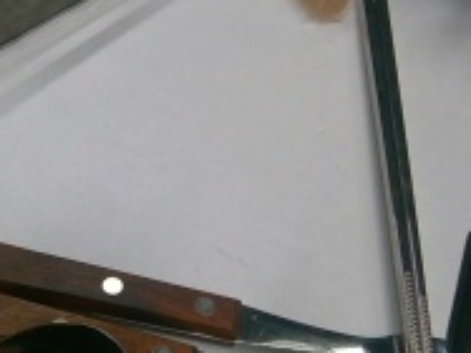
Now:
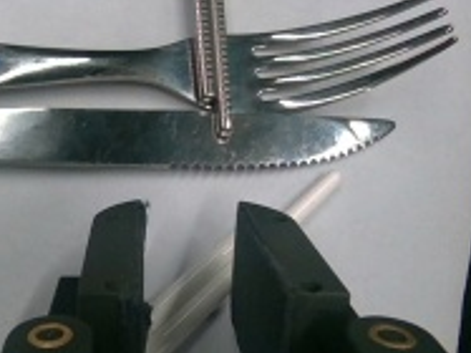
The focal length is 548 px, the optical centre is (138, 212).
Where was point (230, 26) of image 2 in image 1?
[433, 331]
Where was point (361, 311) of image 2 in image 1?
out of view
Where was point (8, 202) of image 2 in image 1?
out of view
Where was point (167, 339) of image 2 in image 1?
out of view
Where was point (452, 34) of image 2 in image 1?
out of view
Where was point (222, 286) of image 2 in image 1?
out of view
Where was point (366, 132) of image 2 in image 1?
out of view
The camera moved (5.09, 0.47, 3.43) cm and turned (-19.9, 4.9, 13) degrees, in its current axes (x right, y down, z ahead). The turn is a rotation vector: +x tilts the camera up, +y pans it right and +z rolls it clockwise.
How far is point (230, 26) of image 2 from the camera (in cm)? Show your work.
Same point in image 1: (433, 331)
Lens distortion: small
Without the rotation = (433, 331) rotated by (19.9, -4.9, -13) degrees = (374, 77)
Parallax in x = 374 - 230 = 144 px
Pixels from centre = 374 - 138 = 236 px
Depth = (focal length · move right - pixels from centre · move ahead) / parallax = (548 · 5.09 - 236 · 3.43) / 144 = (2789.32 - 809.48) / 144 = 1979.84 / 144 = 13.7 cm
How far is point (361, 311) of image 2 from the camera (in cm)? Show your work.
Same point in image 1: out of view, so can't triangulate
Estimated depth ≈ 11.5 cm
